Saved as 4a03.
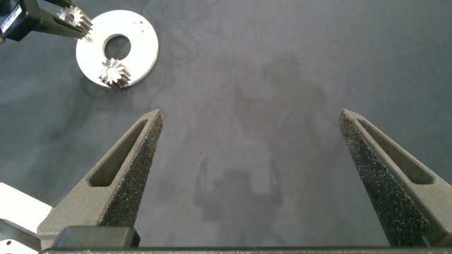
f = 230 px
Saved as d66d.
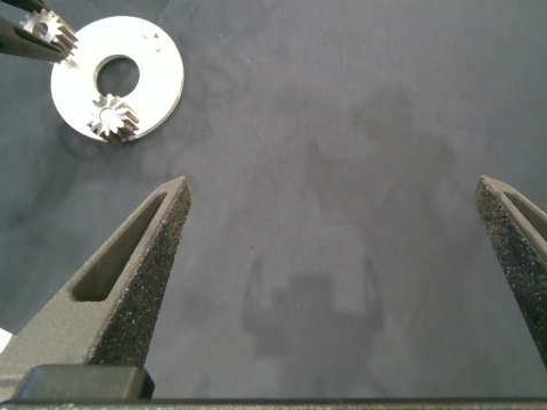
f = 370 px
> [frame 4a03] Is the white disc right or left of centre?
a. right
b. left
b
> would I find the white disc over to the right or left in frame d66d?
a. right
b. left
b
